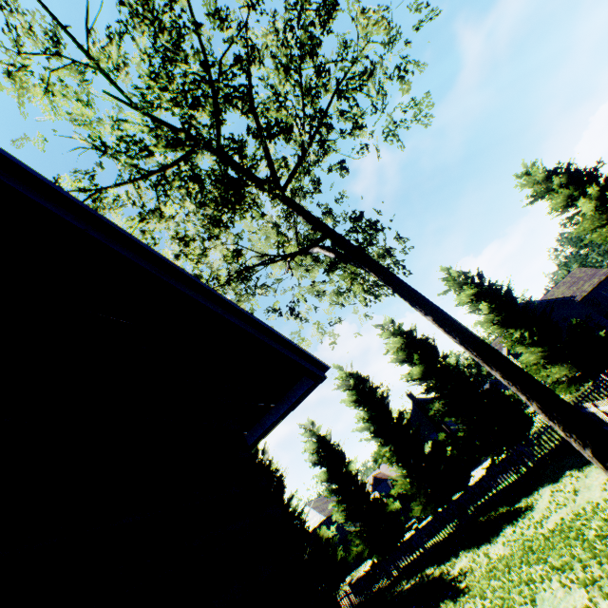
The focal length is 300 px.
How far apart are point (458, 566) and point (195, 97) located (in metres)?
20.4

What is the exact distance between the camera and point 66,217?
76.2 inches

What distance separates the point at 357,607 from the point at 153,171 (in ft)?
86.8

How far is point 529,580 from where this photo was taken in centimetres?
716

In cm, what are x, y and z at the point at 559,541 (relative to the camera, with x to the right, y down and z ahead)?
(640, 597, 762)

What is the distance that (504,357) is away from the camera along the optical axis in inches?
332

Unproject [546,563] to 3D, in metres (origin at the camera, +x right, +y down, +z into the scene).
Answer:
(5.72, 6.12, 7.16)

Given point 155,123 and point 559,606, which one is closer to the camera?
point 559,606

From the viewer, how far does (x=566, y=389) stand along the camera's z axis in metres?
18.0

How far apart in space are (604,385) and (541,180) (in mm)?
15210

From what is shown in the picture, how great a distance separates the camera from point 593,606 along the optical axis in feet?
16.8

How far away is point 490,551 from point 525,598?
494 cm

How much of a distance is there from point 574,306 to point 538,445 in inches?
1255

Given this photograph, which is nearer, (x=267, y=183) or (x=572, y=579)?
(x=572, y=579)

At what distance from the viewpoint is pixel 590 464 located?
36.3ft

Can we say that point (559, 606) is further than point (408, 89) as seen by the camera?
No

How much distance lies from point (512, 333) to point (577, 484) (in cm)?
1222

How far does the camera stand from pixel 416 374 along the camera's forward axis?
2036 centimetres

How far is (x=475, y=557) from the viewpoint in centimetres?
1129

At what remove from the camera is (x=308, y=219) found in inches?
462

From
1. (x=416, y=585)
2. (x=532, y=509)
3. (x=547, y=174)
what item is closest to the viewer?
(x=532, y=509)

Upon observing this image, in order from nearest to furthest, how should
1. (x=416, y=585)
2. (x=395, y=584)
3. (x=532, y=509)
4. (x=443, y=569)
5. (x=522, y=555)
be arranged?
(x=522, y=555)
(x=532, y=509)
(x=443, y=569)
(x=416, y=585)
(x=395, y=584)

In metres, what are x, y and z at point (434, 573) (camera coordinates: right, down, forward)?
(5.50, 11.34, 12.80)
